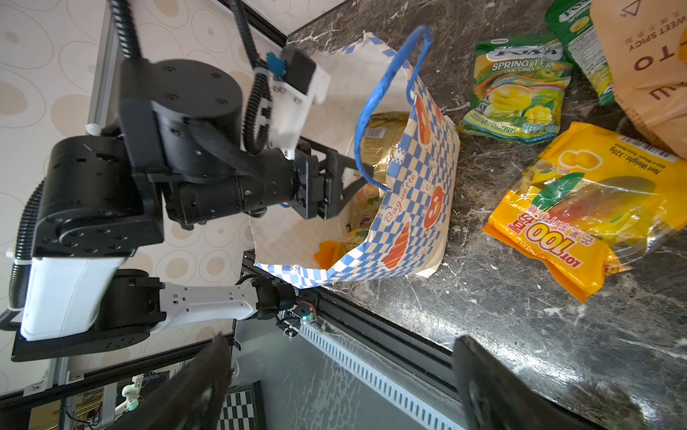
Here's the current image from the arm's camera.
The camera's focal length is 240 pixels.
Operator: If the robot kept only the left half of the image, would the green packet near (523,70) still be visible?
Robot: no
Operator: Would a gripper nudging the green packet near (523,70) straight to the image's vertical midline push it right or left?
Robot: left
